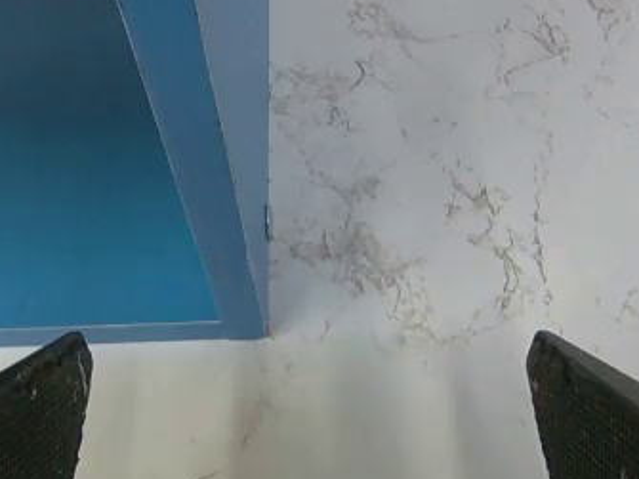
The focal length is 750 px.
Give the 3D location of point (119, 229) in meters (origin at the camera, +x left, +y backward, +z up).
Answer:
(0.062, -0.231, 0.003)

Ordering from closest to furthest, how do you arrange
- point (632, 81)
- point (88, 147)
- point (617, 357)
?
point (617, 357) < point (88, 147) < point (632, 81)

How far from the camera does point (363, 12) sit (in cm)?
29.1

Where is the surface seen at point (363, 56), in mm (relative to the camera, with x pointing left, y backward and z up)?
(-16, -279, 68)

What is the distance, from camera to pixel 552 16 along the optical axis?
0.289 metres

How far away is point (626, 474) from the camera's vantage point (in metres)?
0.105

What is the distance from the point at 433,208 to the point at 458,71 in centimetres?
6.2

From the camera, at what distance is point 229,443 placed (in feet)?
0.673

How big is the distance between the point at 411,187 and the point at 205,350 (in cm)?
8.6

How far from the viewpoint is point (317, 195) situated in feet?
0.810

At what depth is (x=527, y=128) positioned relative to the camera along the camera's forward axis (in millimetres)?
261

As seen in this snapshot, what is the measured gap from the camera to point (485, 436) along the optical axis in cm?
20.5

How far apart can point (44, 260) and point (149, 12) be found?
136 mm

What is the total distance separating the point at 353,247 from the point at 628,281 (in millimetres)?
85

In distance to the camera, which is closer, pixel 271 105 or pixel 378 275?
pixel 378 275

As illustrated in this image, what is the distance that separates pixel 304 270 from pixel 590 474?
12.8cm

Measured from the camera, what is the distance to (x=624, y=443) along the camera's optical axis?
0.105 m

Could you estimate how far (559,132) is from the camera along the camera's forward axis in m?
0.260

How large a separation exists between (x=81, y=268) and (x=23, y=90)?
0.242 feet

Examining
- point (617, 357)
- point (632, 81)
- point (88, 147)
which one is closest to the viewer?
point (617, 357)

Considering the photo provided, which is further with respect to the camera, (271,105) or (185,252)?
(271,105)

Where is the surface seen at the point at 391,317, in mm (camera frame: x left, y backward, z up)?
(-22, -224, -23)

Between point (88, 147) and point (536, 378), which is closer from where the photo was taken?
point (536, 378)
